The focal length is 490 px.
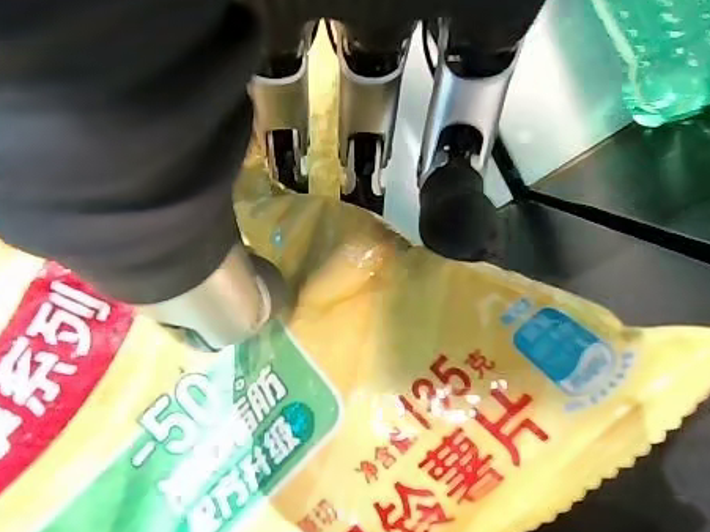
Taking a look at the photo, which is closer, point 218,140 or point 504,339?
point 218,140

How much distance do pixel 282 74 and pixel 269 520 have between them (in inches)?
4.35

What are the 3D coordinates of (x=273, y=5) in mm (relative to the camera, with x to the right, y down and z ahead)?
(-12, -36, 70)

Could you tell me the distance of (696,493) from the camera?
0.448ft

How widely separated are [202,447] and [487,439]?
0.06 m

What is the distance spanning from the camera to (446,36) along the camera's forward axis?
11.8 centimetres

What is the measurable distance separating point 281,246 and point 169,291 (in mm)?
50

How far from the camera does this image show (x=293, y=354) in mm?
110

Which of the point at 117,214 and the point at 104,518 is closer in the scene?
the point at 117,214

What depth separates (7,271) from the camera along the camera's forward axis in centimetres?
13.2

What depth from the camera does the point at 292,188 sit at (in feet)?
0.55

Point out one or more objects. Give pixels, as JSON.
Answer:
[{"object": "yellow crinkled foil chip bag", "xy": [276, 427]}]

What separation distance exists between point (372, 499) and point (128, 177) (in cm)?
7.7

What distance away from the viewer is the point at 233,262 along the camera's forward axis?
89mm

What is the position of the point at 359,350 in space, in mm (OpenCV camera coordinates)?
(1, 19, 110)

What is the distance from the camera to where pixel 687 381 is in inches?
3.89

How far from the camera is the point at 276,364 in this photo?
111mm

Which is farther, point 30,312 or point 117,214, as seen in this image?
point 30,312
